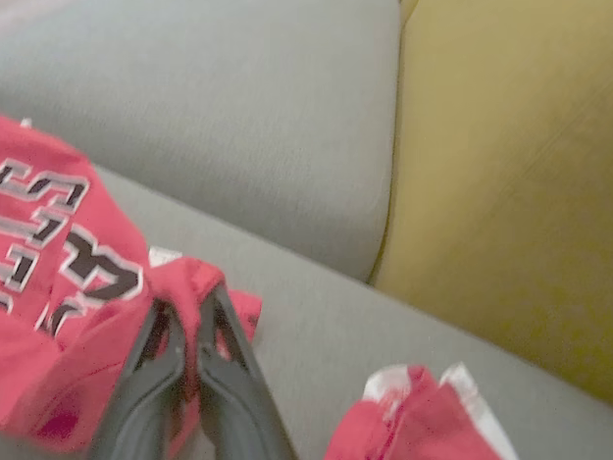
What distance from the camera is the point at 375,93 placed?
81.6 cm

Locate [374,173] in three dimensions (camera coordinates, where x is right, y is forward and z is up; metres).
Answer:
(0.082, 0.658, 0.071)

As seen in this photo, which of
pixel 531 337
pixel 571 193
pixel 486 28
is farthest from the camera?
pixel 486 28

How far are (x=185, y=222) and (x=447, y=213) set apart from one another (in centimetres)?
26.9

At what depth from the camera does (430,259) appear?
0.547 metres

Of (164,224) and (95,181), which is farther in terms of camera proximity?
(164,224)

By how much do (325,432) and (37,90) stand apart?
486mm

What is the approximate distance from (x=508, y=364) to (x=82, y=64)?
55.2cm

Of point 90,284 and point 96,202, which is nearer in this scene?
point 90,284

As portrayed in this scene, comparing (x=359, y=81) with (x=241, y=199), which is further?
(x=359, y=81)

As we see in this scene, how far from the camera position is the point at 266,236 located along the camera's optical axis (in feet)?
1.831

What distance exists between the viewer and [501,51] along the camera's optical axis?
590 millimetres

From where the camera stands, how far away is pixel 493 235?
496mm

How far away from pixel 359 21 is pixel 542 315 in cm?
72.5

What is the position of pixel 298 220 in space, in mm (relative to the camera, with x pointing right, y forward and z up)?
(-10, 562, 10)

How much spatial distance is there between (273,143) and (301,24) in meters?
0.391

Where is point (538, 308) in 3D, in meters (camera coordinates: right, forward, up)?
(0.214, 0.514, -0.076)

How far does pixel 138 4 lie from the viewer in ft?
2.339

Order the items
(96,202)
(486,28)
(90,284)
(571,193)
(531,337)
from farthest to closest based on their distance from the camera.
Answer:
(486,28)
(531,337)
(571,193)
(96,202)
(90,284)

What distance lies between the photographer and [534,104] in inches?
18.39

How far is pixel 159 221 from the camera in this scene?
15.38 inches

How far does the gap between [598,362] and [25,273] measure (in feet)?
1.755

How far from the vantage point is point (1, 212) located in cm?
28.4
